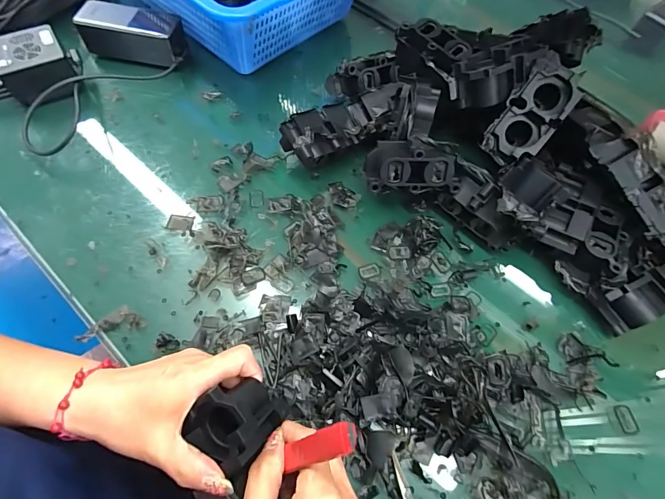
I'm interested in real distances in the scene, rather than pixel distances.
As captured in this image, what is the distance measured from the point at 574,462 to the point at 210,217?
16.98 inches

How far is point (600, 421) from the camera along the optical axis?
1.172 feet

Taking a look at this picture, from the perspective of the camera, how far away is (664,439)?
358 millimetres

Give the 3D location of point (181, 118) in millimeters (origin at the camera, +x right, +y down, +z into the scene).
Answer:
(-200, -173, 486)

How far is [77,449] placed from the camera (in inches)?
10.51

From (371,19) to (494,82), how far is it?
13.61 inches

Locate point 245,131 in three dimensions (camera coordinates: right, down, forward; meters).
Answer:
(-0.115, -0.157, 0.488)

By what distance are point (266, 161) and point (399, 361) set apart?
11.08 inches

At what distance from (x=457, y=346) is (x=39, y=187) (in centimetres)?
49.2

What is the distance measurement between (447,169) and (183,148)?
0.319 meters

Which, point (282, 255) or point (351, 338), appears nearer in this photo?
point (351, 338)

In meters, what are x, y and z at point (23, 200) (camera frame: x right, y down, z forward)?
(-0.349, -0.055, 0.415)

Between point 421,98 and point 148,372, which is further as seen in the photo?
point 421,98

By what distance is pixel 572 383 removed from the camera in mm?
368

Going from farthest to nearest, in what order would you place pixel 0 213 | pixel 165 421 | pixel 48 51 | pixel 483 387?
pixel 48 51
pixel 0 213
pixel 483 387
pixel 165 421

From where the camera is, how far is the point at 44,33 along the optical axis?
46.7 cm

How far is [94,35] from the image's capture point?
493mm

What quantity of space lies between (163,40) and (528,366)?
583mm

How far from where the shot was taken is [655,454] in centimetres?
35.2

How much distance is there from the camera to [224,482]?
8.90 inches

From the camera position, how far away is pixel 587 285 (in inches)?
15.84

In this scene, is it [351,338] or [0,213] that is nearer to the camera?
[351,338]

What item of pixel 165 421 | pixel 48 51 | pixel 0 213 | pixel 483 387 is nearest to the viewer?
pixel 165 421
